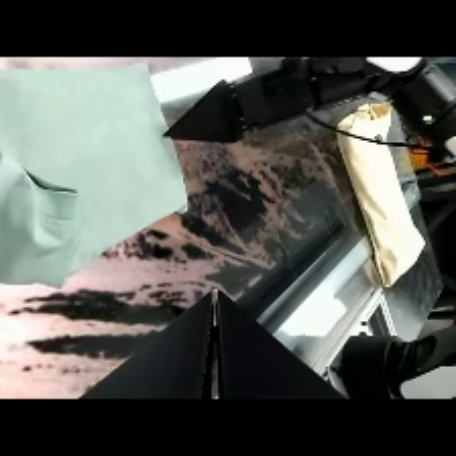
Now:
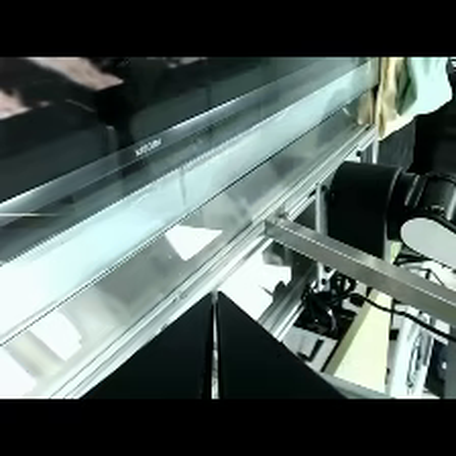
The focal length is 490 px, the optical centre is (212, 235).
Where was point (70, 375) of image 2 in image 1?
out of view
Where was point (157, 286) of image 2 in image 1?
out of view
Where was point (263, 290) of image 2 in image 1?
out of view
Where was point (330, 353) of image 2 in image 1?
out of view
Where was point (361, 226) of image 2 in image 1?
[369, 389]
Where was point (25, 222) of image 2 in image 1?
out of view
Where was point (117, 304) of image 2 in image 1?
out of view
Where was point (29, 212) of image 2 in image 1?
out of view
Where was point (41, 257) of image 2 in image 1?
out of view
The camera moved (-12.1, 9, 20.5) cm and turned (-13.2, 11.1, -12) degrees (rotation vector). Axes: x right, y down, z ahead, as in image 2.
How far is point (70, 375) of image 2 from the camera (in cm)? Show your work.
In image 1: out of view, so can't triangulate
Estimated depth ≈ 30.3 cm
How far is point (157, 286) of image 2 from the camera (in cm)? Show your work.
In image 1: out of view, so can't triangulate
Estimated depth ≈ 36.3 cm
